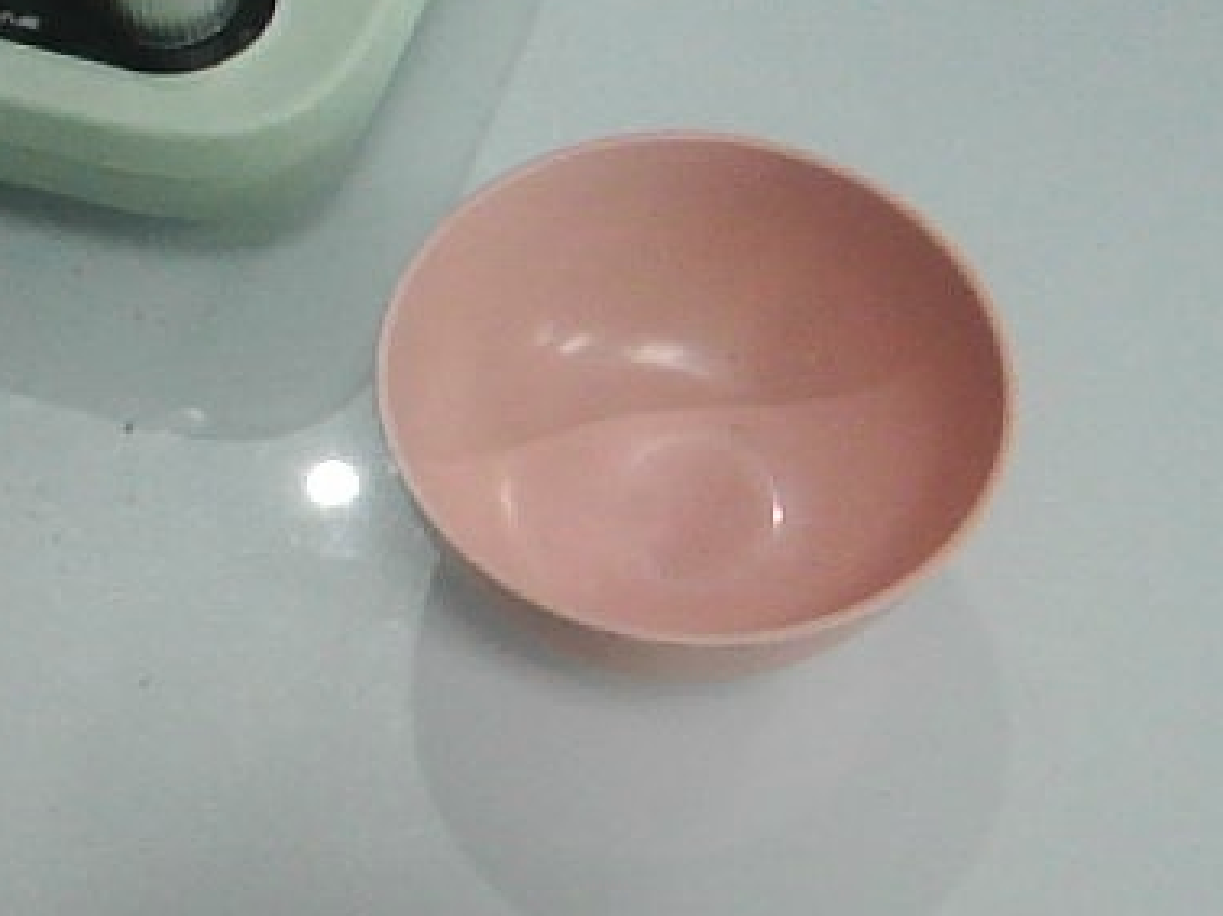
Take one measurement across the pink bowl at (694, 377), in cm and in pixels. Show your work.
True span ≈ 13.0 cm
Edge pixels: (381, 361), (1003, 419)
Apparent span = sqrt((1003 - 381)^2 + (419 - 361)^2) = 625 px
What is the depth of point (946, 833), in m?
0.352
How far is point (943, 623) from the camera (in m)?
0.376
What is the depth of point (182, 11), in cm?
37.2
